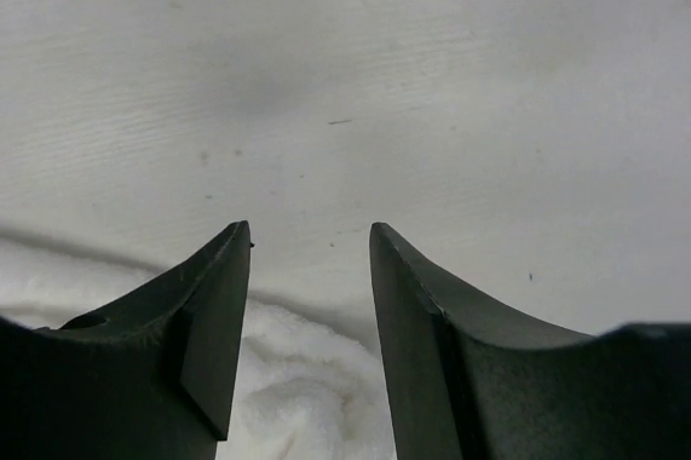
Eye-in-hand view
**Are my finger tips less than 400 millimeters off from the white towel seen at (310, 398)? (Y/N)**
Y.

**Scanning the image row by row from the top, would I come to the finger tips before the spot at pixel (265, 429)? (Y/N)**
Y.

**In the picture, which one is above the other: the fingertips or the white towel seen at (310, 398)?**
The fingertips.

